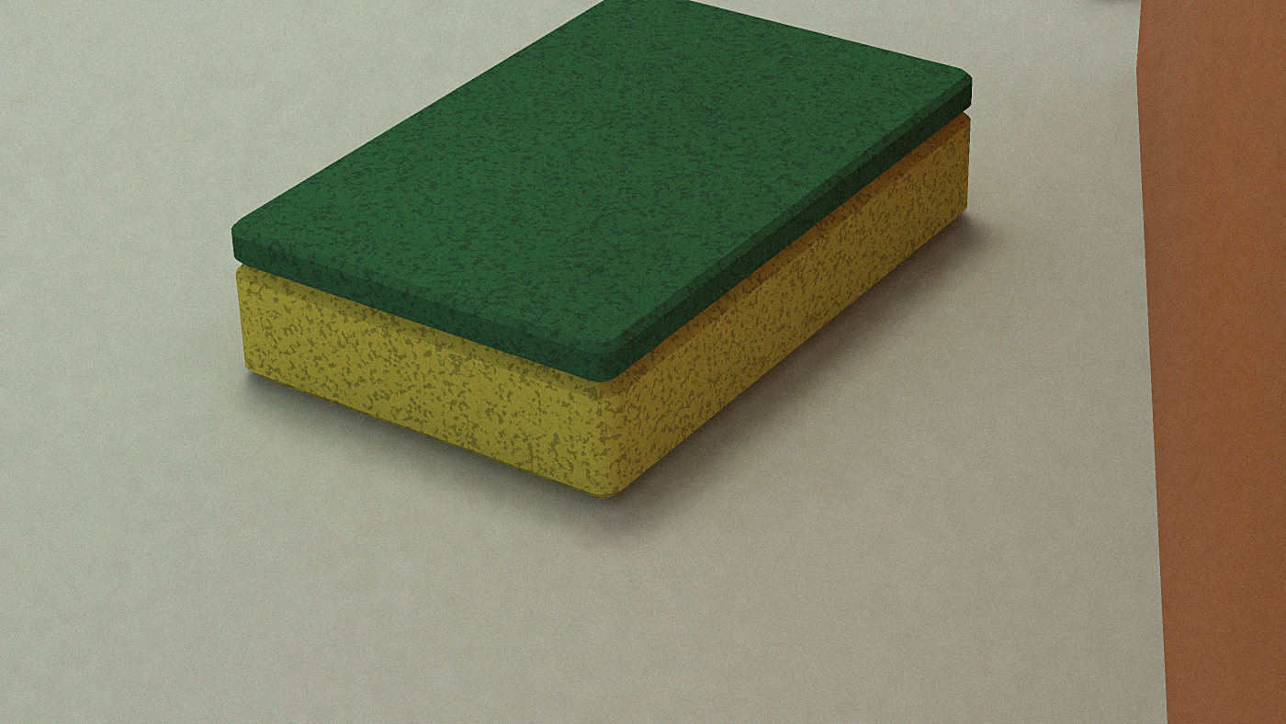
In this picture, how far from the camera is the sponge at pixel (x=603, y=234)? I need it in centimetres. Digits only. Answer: 41.3
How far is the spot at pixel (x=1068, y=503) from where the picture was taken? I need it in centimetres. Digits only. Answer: 39.7
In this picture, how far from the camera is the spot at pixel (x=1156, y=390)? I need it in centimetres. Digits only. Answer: 40.9
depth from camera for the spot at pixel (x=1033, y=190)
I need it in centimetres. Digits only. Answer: 47.6
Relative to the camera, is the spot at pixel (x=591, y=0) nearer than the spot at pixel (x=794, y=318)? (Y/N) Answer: N
